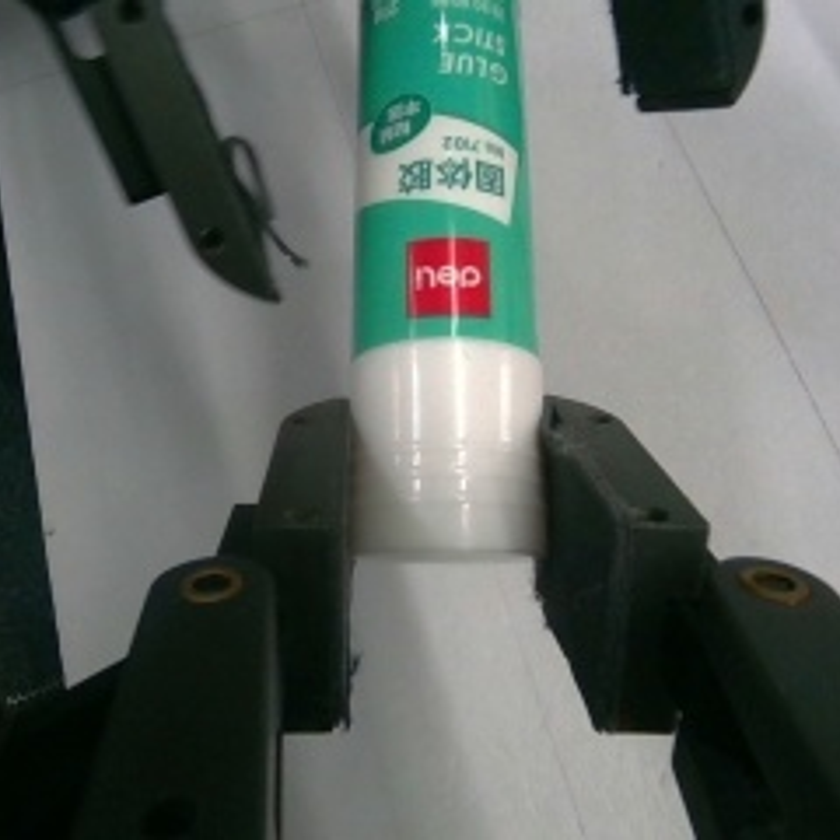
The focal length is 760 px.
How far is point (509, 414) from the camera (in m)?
0.08
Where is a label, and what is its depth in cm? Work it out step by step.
Pixel: (442, 145)
Endpoints: (358, 176), (526, 176)
Apparent size = 526 - 358 = 168 px
Actual size ≈ 2.0 cm
Distance from the camera = focal length · actual size / apparent size = 760 · 2.0 / 168 = 9.0 cm
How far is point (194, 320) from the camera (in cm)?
21.5
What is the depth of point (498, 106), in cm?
8.8
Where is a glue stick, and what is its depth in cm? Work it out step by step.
Pixel: (446, 372)
Endpoints: (358, 278), (530, 278)
Apparent size = 530 - 358 = 172 px
Actual size ≈ 1.9 cm
Distance from the camera = focal length · actual size / apparent size = 760 · 1.9 / 172 = 8.4 cm
